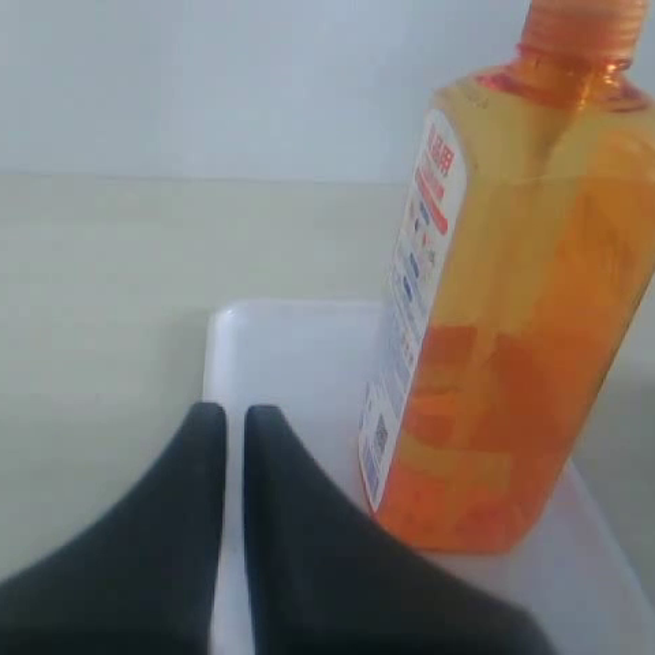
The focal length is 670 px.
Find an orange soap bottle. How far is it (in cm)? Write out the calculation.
Location: (521, 302)
Edge pixels: (396, 240), (639, 303)
Size in the image = √((639 − 396)² + (303 − 240)²) = 251 px
Real size ≈ 9.9 cm
Depth = focal length × real size ÷ size in the image = 670 × 9.9 ÷ 251 = 26.4 cm
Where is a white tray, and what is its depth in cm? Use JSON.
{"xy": [283, 355], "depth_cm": 46.1}
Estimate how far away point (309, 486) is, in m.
0.087
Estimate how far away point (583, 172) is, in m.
0.222
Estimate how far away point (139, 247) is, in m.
0.589
